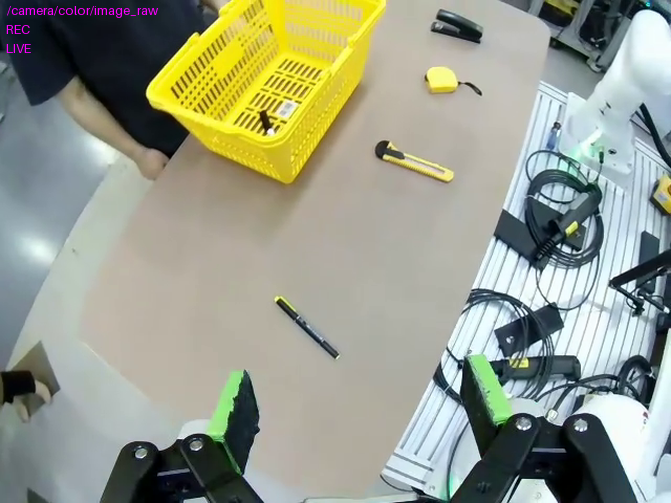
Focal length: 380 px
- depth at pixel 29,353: 57 inches
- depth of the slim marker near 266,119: 26 inches
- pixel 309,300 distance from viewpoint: 23 inches
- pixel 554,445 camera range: 3 inches
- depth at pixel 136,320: 23 inches
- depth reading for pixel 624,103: 24 inches
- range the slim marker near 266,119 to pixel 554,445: 27 inches
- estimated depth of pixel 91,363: 56 inches
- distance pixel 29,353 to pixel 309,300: 71 inches
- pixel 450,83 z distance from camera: 27 inches
